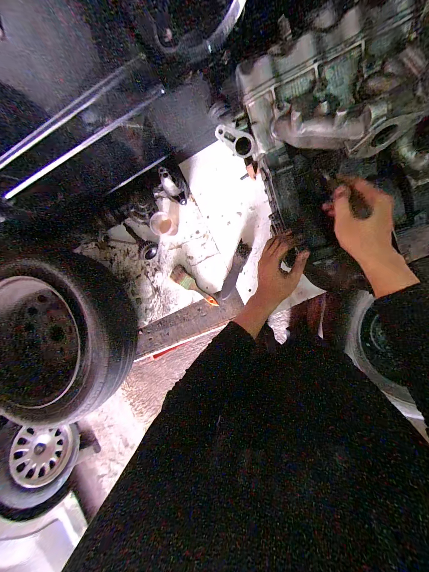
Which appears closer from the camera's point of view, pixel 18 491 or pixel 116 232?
pixel 116 232

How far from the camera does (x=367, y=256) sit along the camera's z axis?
13.30 inches

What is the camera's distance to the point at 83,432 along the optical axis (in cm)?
156.8

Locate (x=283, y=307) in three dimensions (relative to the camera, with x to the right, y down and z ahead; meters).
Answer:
(0.200, 0.062, 0.652)

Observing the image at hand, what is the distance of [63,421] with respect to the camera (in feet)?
2.106

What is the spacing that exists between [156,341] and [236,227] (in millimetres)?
459

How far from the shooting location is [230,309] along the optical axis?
2.316 feet

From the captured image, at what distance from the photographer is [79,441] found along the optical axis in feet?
5.148

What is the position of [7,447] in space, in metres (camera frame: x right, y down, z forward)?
(-1.215, 0.946, 1.317)

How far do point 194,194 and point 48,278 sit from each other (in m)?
0.474

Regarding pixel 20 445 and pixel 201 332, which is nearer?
pixel 201 332

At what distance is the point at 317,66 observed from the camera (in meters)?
0.365

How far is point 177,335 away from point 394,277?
59.7 cm

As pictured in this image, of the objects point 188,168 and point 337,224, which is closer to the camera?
point 337,224

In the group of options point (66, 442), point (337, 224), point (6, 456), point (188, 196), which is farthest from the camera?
point (66, 442)

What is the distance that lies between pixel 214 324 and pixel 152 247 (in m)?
0.319

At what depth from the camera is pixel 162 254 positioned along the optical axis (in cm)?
73.7

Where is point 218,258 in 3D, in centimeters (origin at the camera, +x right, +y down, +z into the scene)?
(1.2, -8.8, 71.0)

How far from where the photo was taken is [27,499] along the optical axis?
4.552ft

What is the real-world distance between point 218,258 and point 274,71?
0.440m

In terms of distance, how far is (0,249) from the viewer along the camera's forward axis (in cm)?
66.7

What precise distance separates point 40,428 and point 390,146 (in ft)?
6.744

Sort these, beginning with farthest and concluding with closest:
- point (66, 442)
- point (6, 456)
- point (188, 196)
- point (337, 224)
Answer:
point (66, 442)
point (6, 456)
point (188, 196)
point (337, 224)
